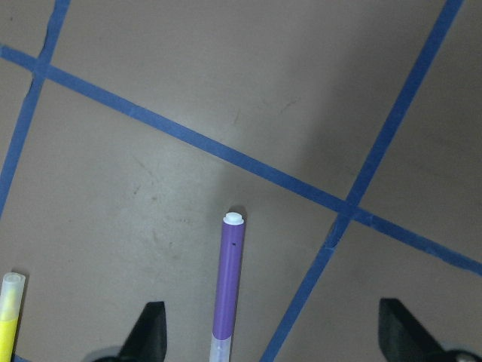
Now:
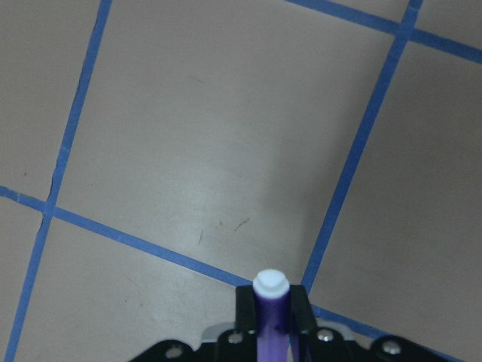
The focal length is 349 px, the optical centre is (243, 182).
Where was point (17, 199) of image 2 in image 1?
[0, 52]
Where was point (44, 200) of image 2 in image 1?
[36, 55]
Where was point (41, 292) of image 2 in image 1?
[27, 177]
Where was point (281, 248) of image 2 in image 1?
[335, 138]
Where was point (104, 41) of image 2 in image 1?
out of view
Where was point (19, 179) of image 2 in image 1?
[3, 25]
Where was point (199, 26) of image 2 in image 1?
out of view
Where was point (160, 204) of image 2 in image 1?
[188, 71]
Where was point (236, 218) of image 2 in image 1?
[284, 96]
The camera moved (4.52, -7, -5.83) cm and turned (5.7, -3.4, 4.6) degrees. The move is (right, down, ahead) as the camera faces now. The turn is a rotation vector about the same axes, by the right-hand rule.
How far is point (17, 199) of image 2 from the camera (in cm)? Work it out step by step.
Match in image 1: (0, 52)
Lens distortion: small
Corrected for the turn = (0, 52) rotated by (-5.7, 3.4, -4.6) degrees = (28, 112)
Disparity in y = 112 - 199 = -87 px
Pixels from centre = 112 - 182 = -70 px
Depth = (focal length * move down - pixels from centre * move ahead) / disparity = (349 * (-7) - (-70) * (-5.83)) / (-87) = (-2443 - 408.1) / (-87) = -2851.1 / (-87) = 32.8 cm
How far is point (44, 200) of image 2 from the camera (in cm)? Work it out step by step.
Match in image 1: (36, 55)
Lens distortion: small
Corrected for the turn = (36, 55) rotated by (-5.7, 3.4, -4.6) degrees = (61, 111)
Disparity in y = 111 - 200 = -89 px
Pixels from centre = 111 - 182 = -71 px
Depth = (focal length * move down - pixels from centre * move ahead) / disparity = (349 * (-7) - (-71) * (-5.83)) / (-89) = (-2443 - 413.93) / (-89) = -2856.93 / (-89) = 32.1 cm
